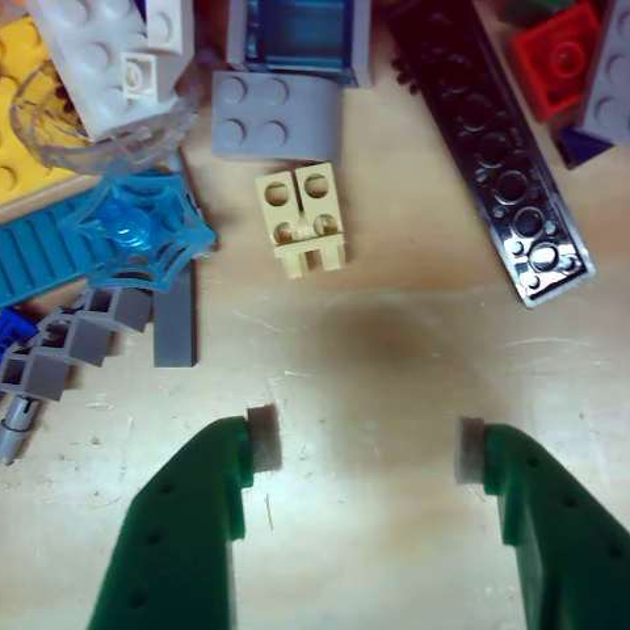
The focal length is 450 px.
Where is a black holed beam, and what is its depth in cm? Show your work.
Location: (504, 171)
Opposite edges: (453, 159), (528, 125)
Size in the image = sqrt((528 - 453)^2 + (159 - 125)^2) = 82 px
True size: about 2.3 cm
Distance from the camera = focal length * true size / size in the image = 450 * 2.3 / 82 = 12.6 cm
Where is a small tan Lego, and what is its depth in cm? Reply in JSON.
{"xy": [303, 215], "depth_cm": 12.7}
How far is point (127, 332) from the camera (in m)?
0.14
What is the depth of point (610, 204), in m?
0.14
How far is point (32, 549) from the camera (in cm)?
14.2
